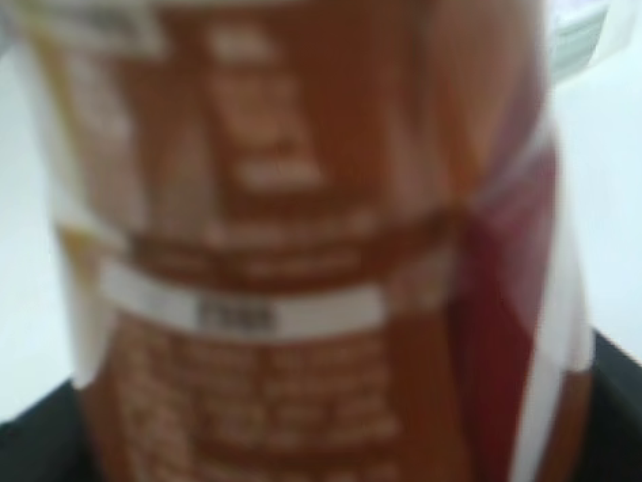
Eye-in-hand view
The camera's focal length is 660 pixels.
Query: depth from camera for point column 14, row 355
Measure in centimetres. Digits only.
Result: 14.1
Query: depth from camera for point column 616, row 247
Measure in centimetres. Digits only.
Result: 14.2
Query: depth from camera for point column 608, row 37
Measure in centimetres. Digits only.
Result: 18.4
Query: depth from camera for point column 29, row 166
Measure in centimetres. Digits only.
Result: 18.0
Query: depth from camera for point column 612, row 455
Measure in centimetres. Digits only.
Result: 7.9
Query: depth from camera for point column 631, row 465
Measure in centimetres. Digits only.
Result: 7.5
